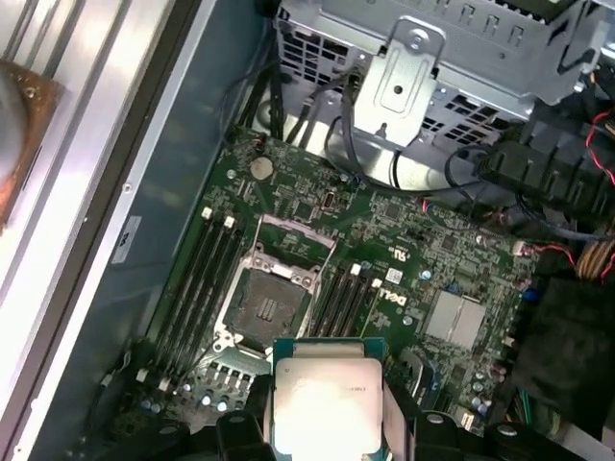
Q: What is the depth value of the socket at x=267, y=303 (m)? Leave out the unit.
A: 0.337
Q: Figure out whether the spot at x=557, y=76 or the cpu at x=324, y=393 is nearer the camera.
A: cpu at x=324, y=393
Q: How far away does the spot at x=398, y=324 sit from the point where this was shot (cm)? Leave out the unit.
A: 34.2
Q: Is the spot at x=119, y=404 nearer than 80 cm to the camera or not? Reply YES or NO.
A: YES
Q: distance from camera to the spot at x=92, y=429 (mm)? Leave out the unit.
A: 286
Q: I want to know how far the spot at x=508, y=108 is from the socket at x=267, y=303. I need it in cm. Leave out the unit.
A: 24.3
